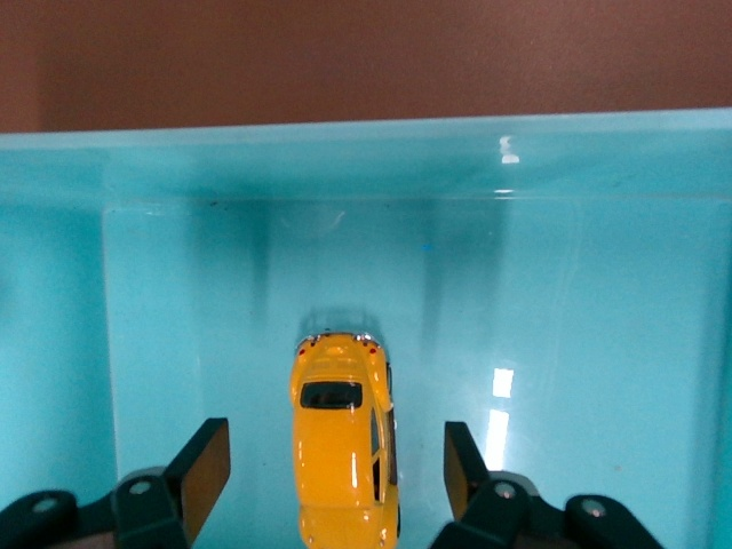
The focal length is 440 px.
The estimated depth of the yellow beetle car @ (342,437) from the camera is 0.18 m.
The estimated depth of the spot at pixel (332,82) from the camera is 0.20 m.
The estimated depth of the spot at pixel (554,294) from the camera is 0.19 m.
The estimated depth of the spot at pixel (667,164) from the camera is 0.13 m.
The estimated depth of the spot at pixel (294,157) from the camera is 0.14 m.
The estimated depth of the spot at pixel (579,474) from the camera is 0.20 m.
